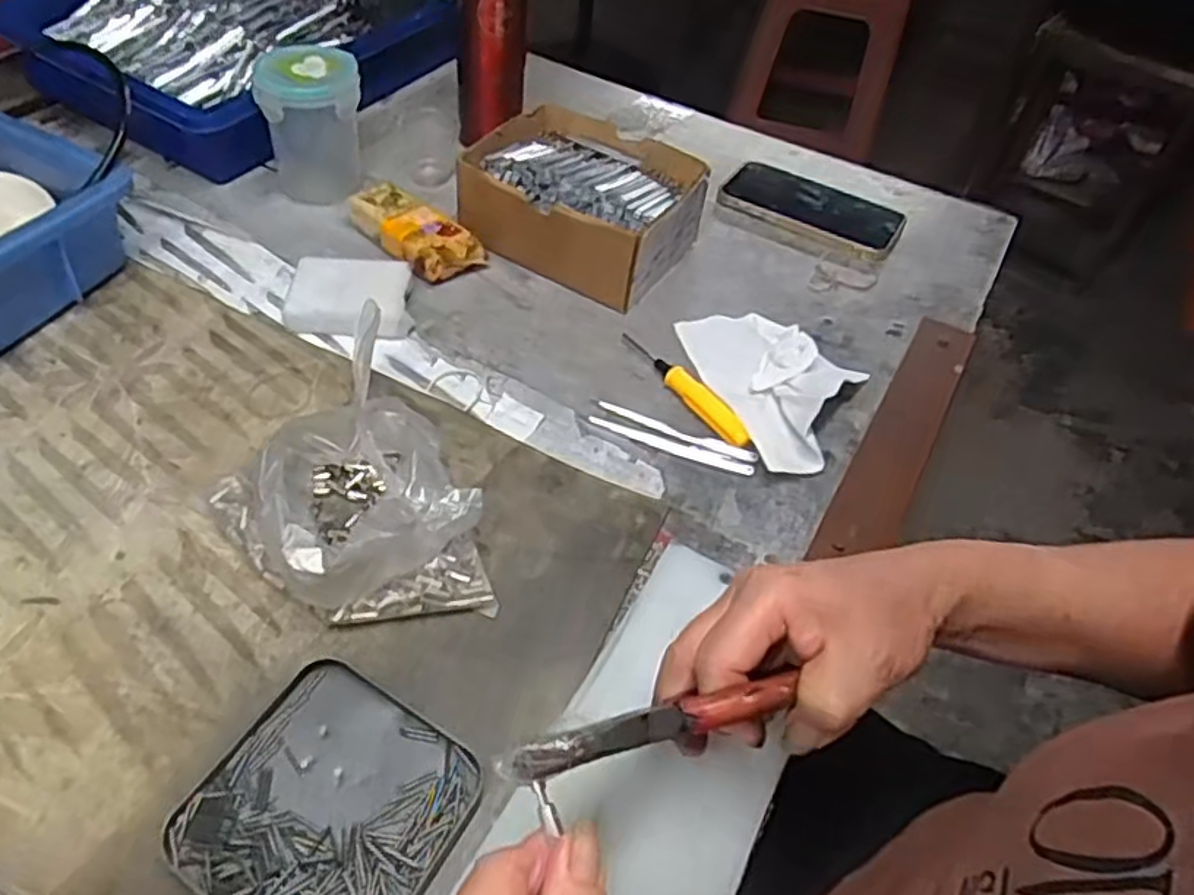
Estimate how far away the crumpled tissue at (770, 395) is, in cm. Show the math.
Edge pixels: (675, 324), (817, 474)
Real size across the view ≈ 13.7 cm
Apparent size = √((817 - 675)² + (474 - 324)²) = 207 px
Focal length ≈ 810 px
Depth = focal length × real size / apparent size = 810 × 13.7 / 207 = 53.6 cm
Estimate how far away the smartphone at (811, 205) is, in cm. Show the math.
Edge pixels: (724, 181), (897, 241)
Real size across the view ≈ 15.5 cm
Apparent size = √((897 - 724)² + (241 - 181)²) = 183 px
Depth = focal length × real size / apparent size = 810 × 15.5 / 183 = 68.6 cm
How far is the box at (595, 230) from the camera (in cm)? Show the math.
Edge pixels: (464, 150), (690, 249)
Real size across the view ≈ 19.1 cm
Apparent size = √((690 - 464)² + (249 - 150)²) = 247 px
Depth = focal length × real size / apparent size = 810 × 19.1 / 247 = 62.6 cm
